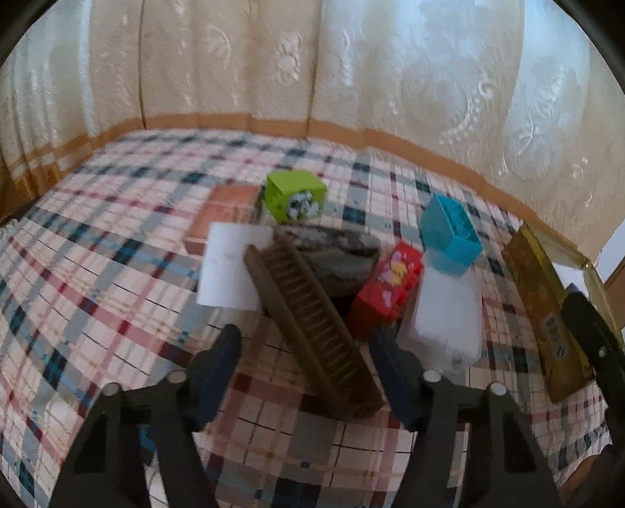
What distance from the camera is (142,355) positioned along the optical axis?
10.2cm

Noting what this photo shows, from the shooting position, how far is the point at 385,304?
0.382 ft

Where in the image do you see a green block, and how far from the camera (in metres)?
[296,194], 0.176 metres

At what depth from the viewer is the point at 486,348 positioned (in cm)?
13.8

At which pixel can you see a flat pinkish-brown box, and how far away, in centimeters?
(224, 214), 16.6 centimeters

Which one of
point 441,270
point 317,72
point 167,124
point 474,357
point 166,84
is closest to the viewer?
point 474,357

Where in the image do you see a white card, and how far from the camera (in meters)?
(232, 269), 0.120 meters

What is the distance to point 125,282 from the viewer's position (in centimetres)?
13.0

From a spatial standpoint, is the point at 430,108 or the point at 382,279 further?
the point at 430,108

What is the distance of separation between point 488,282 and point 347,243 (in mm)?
160

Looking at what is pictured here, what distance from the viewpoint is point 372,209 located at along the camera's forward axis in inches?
8.98

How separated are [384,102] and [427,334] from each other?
30.9cm

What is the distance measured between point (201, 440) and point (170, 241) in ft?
0.454

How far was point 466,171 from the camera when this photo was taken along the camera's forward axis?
0.303 metres

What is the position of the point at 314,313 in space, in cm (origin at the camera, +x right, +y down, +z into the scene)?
(0.1, 2.7, 10.8)

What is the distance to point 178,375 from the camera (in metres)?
0.065

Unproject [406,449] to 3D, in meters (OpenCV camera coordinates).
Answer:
(0.051, 0.101, 0.089)

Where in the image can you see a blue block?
[451, 233]

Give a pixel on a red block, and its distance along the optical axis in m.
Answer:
[387, 289], 0.123 m

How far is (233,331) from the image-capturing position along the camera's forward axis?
0.311ft

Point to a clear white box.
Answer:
(443,317)

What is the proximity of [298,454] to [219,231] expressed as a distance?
0.401 feet

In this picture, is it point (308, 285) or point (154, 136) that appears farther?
point (154, 136)
